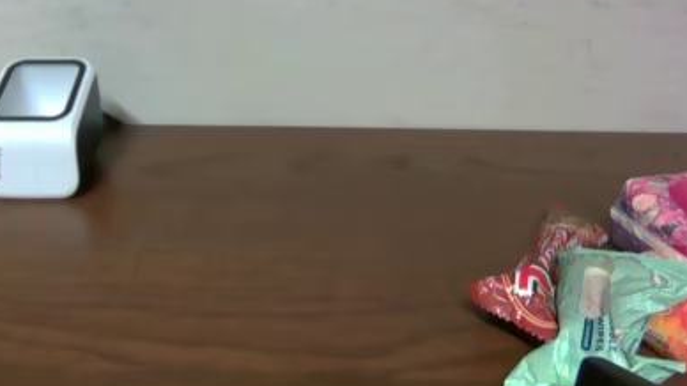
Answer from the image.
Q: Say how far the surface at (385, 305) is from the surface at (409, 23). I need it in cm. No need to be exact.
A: 31 centimeters.
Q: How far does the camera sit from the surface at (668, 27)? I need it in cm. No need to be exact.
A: 60 centimeters.
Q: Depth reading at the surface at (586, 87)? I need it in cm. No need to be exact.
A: 62 centimeters.
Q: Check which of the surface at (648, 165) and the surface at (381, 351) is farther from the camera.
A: The surface at (648, 165).
